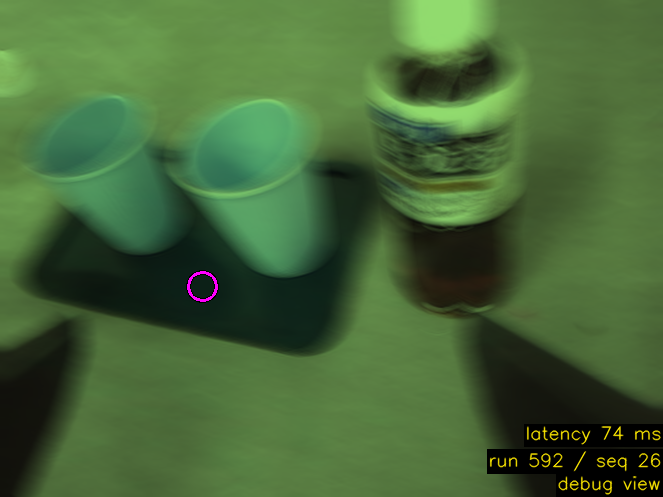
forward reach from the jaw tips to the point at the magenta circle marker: 258 millimetres
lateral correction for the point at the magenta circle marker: Left
